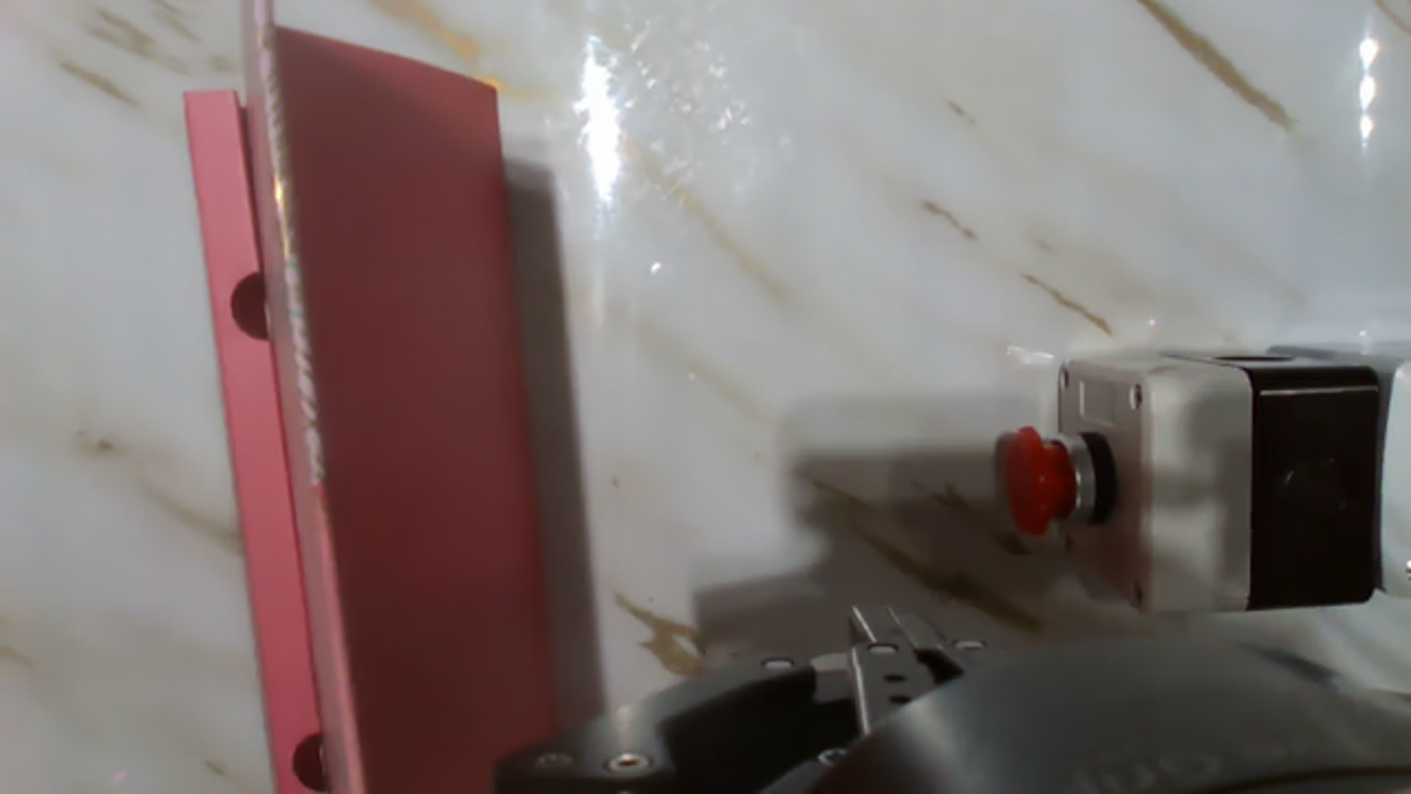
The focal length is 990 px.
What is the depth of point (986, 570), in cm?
36.5
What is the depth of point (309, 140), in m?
0.24
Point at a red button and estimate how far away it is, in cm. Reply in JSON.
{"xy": [1041, 481], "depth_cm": 31.0}
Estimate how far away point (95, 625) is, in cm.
36.2
